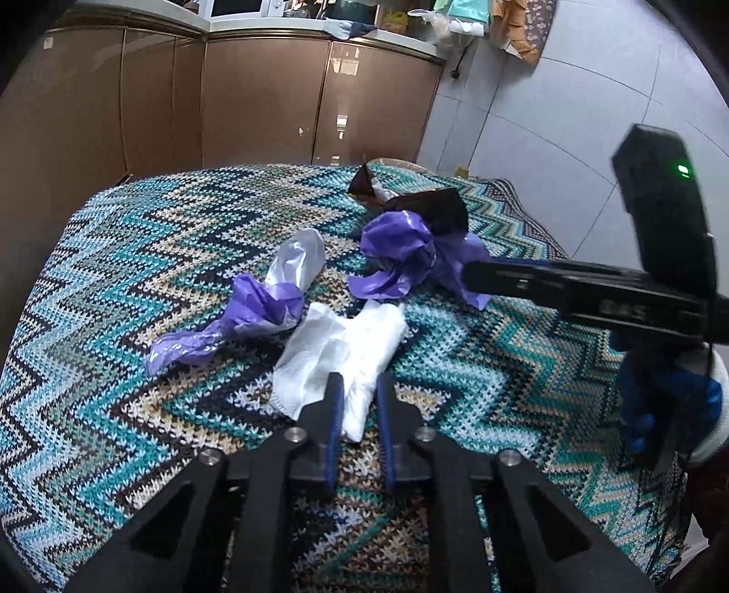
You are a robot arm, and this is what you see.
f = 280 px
What's the camera's distance to the point at x=488, y=87? Looks like 27.8 inches.
does the point at x=531, y=406 sit closer to the lens than the point at x=306, y=69 does
Yes or no? yes
How far off is the point at x=351, y=210 from whoever took this picture? I'd say 9.4 inches.
Determine whether the point at x=583, y=333 is positioned at a distance of less than 4 inches from the camera. Yes or no? no
Quick one: the point at x=405, y=429 or the point at x=410, y=162, which is farther out from the camera? The more distant is the point at x=410, y=162.
How far apart, point to point, are the point at x=306, y=69 and the point at x=531, y=406? approx 42.9 inches
